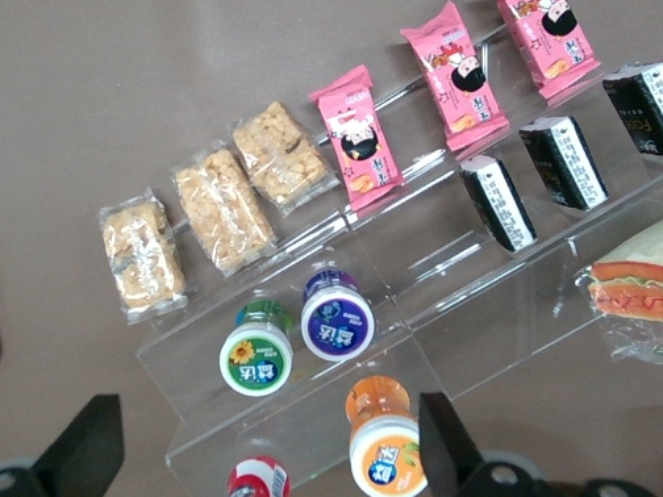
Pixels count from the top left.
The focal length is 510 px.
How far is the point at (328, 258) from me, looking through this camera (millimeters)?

The depth is 537 mm.

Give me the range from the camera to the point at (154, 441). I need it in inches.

Somewhere near 22.9 in.

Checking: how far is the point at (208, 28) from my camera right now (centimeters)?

Its depth is about 49.6 cm.

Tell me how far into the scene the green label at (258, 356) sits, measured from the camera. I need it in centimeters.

Approximately 38.5 cm.

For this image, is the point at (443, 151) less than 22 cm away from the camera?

no

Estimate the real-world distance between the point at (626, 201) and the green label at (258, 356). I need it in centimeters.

It's about 31.5 cm.

